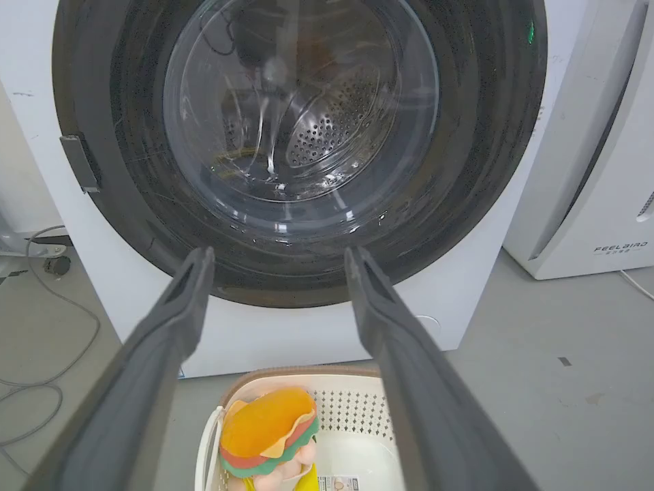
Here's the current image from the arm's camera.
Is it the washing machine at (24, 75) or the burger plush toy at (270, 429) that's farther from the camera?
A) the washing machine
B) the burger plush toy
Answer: B)
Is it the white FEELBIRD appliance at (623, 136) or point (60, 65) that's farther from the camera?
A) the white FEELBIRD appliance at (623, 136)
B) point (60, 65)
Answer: A)
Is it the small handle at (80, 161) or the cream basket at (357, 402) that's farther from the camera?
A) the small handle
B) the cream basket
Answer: B)
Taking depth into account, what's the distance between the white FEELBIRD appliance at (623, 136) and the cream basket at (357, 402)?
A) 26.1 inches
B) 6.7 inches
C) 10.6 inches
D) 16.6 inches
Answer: A)
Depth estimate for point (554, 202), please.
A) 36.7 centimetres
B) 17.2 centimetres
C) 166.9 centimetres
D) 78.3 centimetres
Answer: D)
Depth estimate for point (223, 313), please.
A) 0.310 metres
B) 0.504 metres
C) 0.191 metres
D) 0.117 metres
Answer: B)
